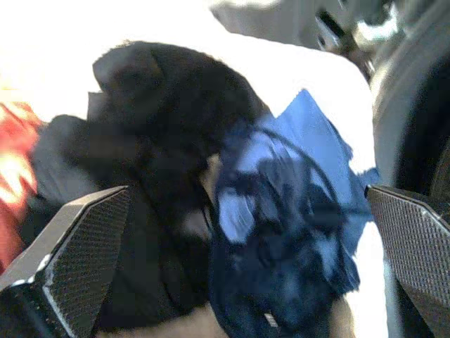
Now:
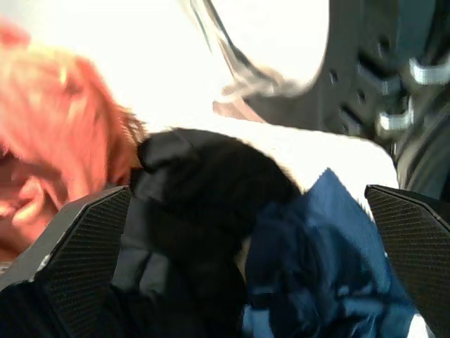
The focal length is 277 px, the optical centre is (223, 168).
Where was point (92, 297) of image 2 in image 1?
on the gripper
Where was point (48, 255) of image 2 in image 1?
on the gripper
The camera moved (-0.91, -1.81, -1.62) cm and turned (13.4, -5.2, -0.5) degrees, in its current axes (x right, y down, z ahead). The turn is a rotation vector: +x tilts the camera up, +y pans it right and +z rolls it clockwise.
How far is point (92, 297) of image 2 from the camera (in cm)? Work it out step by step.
Match in image 1: it moves with the camera, so can't triangulate
Depth ≈ 7.9 cm
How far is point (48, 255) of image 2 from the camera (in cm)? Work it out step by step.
Match in image 1: it moves with the camera, so can't triangulate
Depth ≈ 6.3 cm
